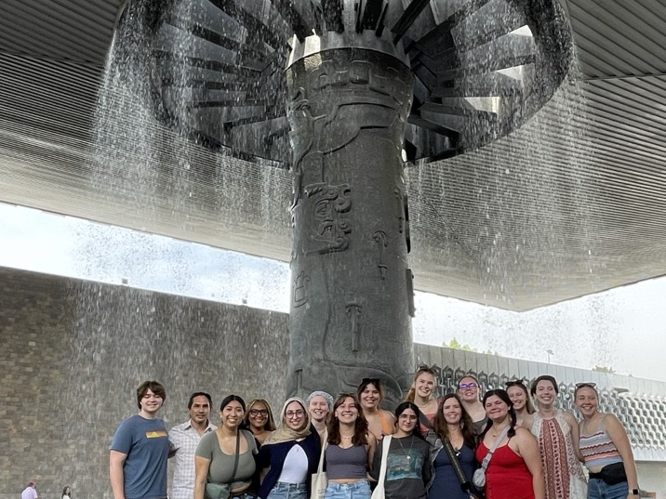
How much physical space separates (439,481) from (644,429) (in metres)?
40.1

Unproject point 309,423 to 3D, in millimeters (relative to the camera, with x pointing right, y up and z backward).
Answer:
(-152, -1132, -4761)

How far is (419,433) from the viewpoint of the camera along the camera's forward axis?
4.58 m

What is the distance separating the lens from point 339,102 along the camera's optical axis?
915cm

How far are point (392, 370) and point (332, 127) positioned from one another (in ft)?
9.89

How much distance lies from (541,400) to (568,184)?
13.5m

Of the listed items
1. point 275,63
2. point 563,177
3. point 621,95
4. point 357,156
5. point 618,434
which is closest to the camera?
point 618,434

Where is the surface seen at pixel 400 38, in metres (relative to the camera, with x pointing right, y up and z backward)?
(0.90, 2.76, -10.00)

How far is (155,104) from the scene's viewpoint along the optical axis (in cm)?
1199

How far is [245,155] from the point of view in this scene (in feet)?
44.0

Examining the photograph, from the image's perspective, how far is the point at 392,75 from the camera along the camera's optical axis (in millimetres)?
9444

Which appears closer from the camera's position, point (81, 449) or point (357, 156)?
point (357, 156)

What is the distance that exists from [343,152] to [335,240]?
1.10 m

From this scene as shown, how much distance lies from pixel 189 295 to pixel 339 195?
17359 mm

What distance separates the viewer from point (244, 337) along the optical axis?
26.1 meters

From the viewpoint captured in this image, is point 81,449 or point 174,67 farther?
point 81,449

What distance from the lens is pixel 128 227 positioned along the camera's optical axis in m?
22.0

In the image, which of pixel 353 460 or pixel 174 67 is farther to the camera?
pixel 174 67

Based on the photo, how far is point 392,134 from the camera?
9216 millimetres

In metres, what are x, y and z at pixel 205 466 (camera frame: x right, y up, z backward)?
(-0.78, -1.34, -4.52)

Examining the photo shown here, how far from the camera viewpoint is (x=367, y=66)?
9.30 metres

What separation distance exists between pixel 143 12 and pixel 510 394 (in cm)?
766

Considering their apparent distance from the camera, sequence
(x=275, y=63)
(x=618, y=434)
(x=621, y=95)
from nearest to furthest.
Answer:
1. (x=618, y=434)
2. (x=275, y=63)
3. (x=621, y=95)
